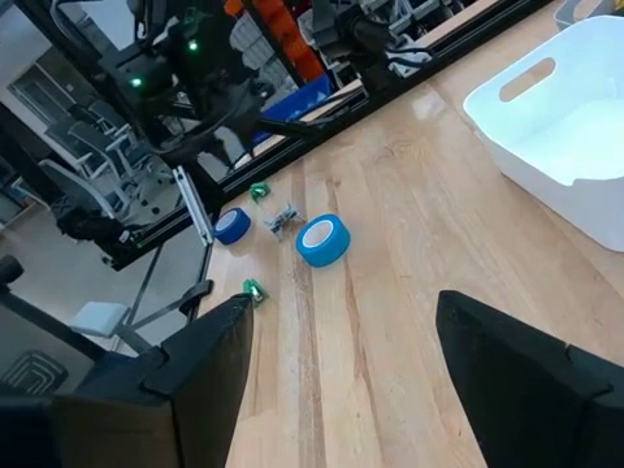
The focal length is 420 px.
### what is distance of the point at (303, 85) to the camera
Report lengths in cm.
263 cm

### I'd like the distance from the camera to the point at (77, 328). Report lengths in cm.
115 cm

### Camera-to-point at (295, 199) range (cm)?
64 cm

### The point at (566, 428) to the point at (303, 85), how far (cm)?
274 cm

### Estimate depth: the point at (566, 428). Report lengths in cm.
6 cm

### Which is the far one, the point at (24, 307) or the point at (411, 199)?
The point at (24, 307)

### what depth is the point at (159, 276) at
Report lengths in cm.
292 cm

